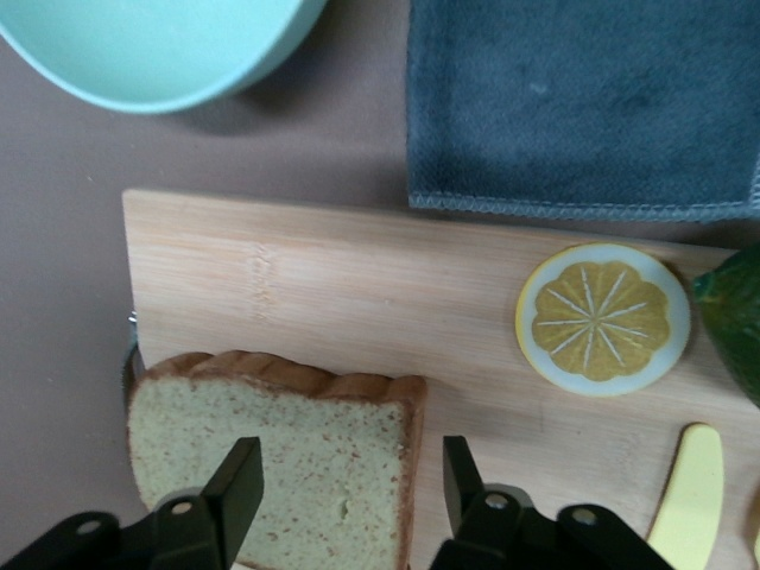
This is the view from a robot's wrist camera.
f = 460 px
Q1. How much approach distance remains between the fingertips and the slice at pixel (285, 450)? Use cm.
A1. 3.8 cm

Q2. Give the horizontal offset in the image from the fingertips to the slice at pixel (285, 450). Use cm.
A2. 3.2 cm to the left

